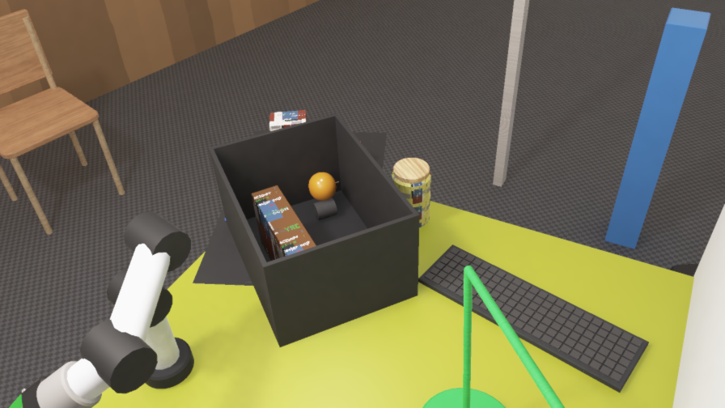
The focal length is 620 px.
How far from the camera would you say the jar @ (414, 184) is? Report lengths in m. Number only.
1.36
Is the camera closer to the keyboard @ (542, 318) than to point (281, 167)? Yes or no?
yes
What's the depth to the cylinder @ (324, 209)? Report lengths in m. Number only.
1.45
